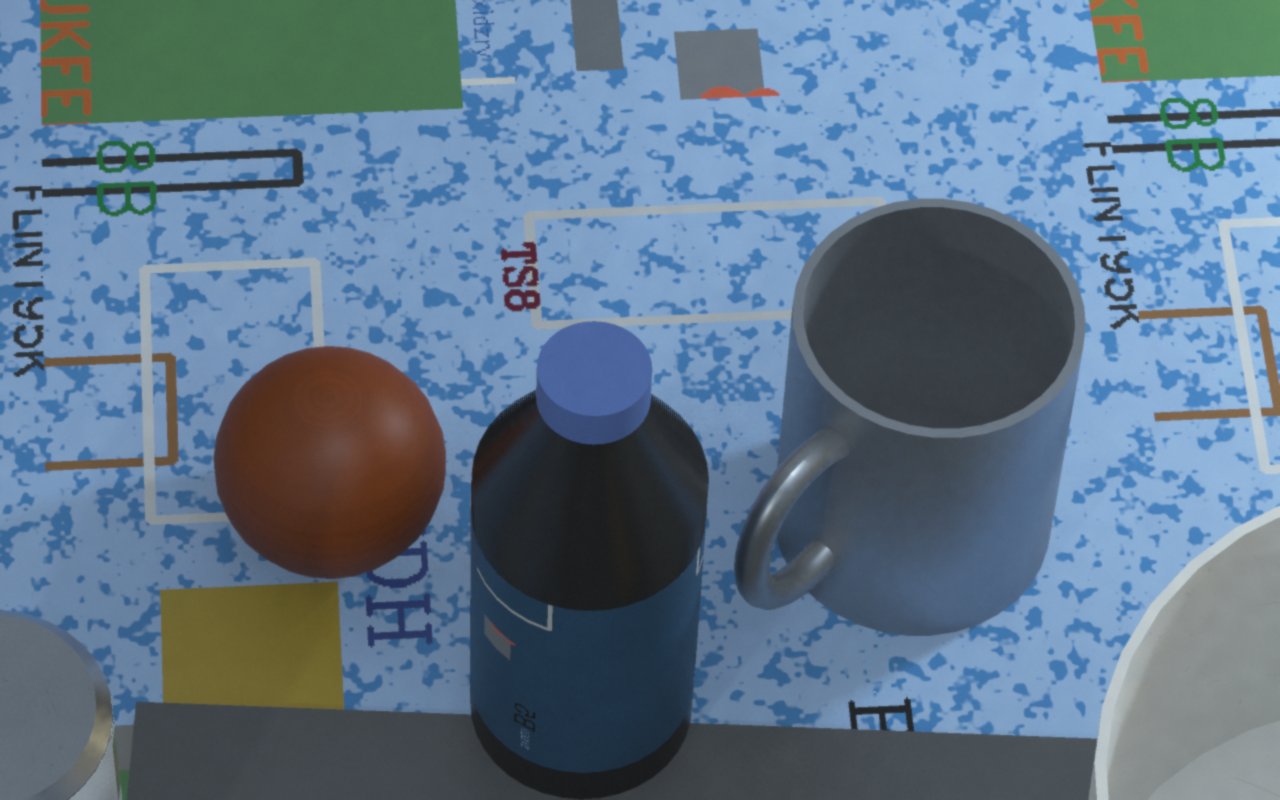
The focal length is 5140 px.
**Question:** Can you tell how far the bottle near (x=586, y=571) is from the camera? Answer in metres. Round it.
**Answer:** 1.4 m

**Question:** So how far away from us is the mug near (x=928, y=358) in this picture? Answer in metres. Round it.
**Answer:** 1.5 m

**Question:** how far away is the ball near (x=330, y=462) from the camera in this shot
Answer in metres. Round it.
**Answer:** 1.4 m

